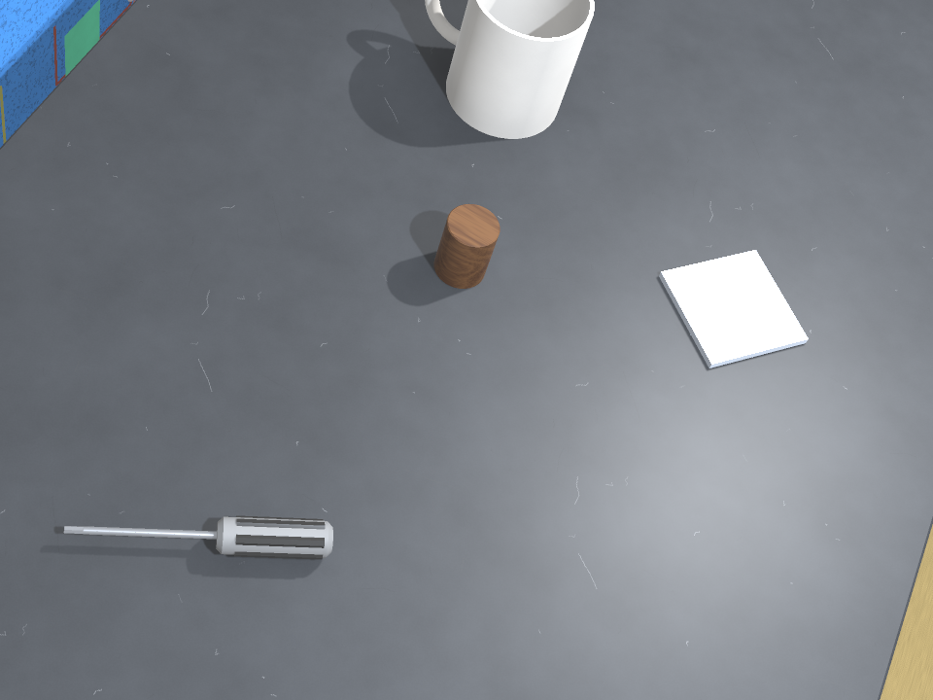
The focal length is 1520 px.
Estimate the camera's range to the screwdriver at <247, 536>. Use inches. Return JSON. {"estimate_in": 32.1}
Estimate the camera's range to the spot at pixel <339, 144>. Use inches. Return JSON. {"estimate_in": 39.6}
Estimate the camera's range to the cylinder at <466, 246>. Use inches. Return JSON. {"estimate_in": 36.4}
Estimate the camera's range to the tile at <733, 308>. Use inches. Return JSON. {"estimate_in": 39.0}
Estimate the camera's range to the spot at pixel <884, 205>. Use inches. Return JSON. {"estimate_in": 42.3}
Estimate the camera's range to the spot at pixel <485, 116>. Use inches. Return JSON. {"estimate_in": 40.3}
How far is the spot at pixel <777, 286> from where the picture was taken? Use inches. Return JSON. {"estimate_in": 39.7}
